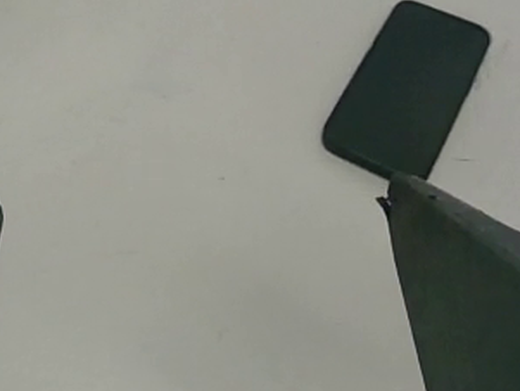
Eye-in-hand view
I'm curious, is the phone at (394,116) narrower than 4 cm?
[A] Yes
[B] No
B

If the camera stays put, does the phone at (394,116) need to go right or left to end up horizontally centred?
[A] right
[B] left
B

